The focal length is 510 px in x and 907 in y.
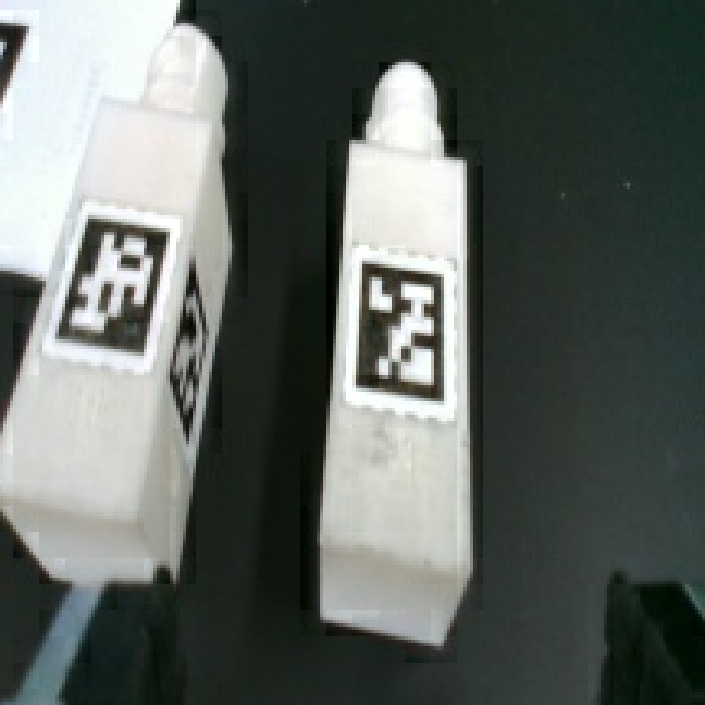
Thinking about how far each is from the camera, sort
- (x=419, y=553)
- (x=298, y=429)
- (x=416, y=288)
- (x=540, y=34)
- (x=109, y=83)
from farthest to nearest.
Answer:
(x=540, y=34) > (x=109, y=83) > (x=298, y=429) > (x=416, y=288) > (x=419, y=553)

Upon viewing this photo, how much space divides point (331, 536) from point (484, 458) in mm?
58

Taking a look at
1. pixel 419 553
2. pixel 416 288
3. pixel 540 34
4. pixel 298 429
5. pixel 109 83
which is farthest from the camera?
pixel 540 34

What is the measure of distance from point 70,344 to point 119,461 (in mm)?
21

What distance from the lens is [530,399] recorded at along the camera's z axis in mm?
148

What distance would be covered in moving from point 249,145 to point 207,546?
78mm

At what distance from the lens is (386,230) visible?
125 millimetres

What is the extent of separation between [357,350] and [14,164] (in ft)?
0.40

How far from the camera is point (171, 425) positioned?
0.389 feet

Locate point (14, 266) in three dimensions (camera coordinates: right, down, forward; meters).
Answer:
(-0.099, -0.014, 0.152)

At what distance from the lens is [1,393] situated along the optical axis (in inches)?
5.51

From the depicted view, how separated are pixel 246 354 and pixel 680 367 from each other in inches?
5.08

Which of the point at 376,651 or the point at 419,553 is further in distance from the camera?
the point at 376,651

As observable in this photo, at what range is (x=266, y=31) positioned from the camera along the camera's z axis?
0.19m

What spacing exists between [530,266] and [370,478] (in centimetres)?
8.4

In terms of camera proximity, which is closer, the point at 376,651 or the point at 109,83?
the point at 376,651

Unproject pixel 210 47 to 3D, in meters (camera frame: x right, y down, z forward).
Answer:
(-0.042, -0.051, 0.153)

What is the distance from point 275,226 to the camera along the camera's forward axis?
0.16 meters

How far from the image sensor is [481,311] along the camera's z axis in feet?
0.51

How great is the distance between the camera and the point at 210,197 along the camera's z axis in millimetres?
135

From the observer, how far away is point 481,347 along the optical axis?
0.15m

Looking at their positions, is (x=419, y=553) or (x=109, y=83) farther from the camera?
(x=109, y=83)

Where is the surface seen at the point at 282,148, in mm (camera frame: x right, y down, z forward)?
(-24, -39, 173)
